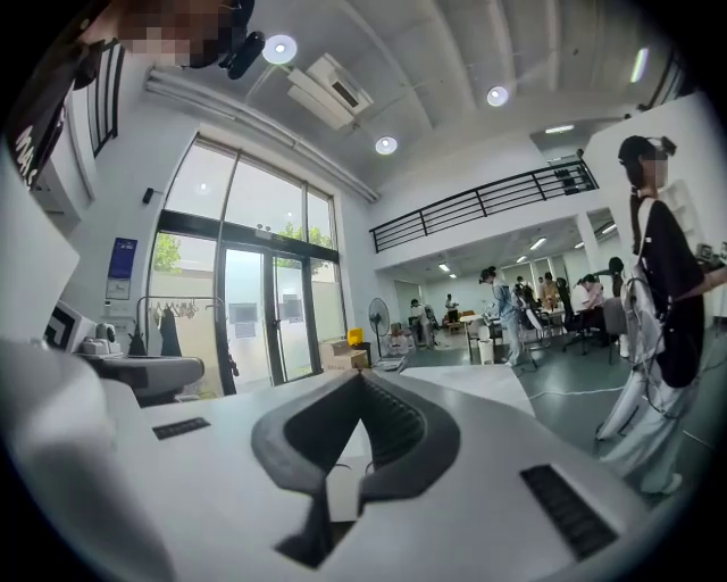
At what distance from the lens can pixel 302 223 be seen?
3.434m

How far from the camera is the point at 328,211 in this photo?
431.6 centimetres

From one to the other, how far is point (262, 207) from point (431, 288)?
21.201 ft

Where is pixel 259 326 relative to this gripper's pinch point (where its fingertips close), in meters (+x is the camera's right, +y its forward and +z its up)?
(-1.588, 2.212, -0.556)

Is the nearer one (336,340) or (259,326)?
(259,326)

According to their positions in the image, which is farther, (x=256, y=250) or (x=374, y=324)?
(x=374, y=324)

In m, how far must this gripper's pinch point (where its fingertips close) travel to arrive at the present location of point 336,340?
3.628

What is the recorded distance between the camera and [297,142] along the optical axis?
9.005 ft

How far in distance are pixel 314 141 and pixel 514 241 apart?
5.794 metres

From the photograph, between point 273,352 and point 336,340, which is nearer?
point 273,352

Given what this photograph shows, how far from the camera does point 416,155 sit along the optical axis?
4146 millimetres

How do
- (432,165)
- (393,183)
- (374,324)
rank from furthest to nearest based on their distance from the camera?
(393,183) → (432,165) → (374,324)

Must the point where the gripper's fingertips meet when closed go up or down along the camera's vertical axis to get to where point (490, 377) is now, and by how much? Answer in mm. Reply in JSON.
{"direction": "down", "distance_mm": 375}

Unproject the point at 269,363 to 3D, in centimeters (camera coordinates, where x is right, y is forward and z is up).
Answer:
(-145.6, 229.8, -117.5)

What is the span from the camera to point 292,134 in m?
2.560

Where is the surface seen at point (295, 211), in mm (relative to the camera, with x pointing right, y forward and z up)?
(-1475, 3350, 1604)

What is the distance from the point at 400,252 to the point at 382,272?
98.1 centimetres

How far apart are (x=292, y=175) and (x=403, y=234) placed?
312.3 cm

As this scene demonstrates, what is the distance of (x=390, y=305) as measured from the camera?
16.713ft

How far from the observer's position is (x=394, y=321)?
5.147 m

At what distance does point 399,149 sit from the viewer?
427.5 centimetres

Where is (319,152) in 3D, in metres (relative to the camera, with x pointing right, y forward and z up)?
(-0.982, 3.111, 2.927)

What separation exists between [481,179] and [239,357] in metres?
5.870

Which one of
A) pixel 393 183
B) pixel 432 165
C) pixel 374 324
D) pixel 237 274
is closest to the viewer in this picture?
pixel 237 274

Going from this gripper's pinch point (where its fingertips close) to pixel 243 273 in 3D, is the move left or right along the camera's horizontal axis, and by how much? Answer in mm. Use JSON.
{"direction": "left", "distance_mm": 1831}

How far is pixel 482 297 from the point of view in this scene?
5789 millimetres

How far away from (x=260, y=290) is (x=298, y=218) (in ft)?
5.862
